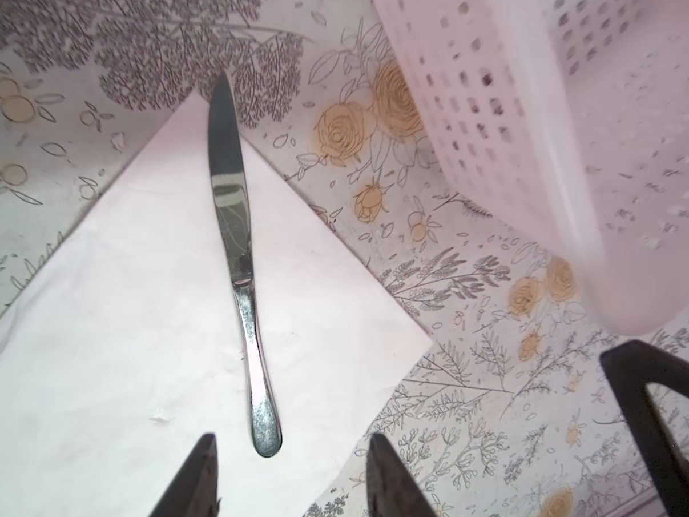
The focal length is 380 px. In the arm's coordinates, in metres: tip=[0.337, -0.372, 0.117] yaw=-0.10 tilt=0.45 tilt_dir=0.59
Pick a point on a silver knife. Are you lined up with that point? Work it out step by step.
Silver knife: pixel (234, 243)
Going straight down, the gripper lands at: (216, 305)
Offset right in the picture ≈ 0.009 m
Offset up in the picture ≈ 0.030 m
Picture right, in the arm's axes = (cos(yaw), sin(yaw)) = (cos(-0.10), sin(-0.10)) = (0.995, -0.100)
Picture up, in the arm's axes = (-sin(yaw), cos(yaw)) = (0.100, 0.995)
Move = offset right * picture right + offset up * picture up = 0.009 * (0.995, -0.100) + 0.030 * (0.100, 0.995) = (0.012, 0.029) m
New position = tip + move = (0.337, -0.372) + (0.012, 0.029) = (0.349, -0.343) m
Length of the move = sqrt(0.012^2 + 0.029^2) = 0.031 m
Lined up (within 0.02 m)? 0.031 >= 0.02, so no
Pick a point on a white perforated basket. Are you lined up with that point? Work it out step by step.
White perforated basket: pixel (534, 53)
Going straight down, the gripper lands at: (216, 305)
Offset right in the picture ≈ 0.065 m
Offset up in the picture ≈ 0.092 m
Picture right, in the arm's axes = (cos(yaw), sin(yaw)) = (cos(-0.10), sin(-0.10)) = (0.995, -0.100)
Picture up, in the arm's axes = (-sin(yaw), cos(yaw)) = (0.100, 0.995)
Move = offset right * picture right + offset up * picture up = 0.065 * (0.995, -0.100) + 0.092 * (0.100, 0.995) = (0.074, 0.085) m
New position = tip + move = (0.337, -0.372) + (0.074, 0.085) = (0.411, -0.287) m
Length of the move = sqrt(0.074^2 + 0.085^2) = 0.113 m
Lined up (within 0.02 m)? 0.113 >= 0.02, so no
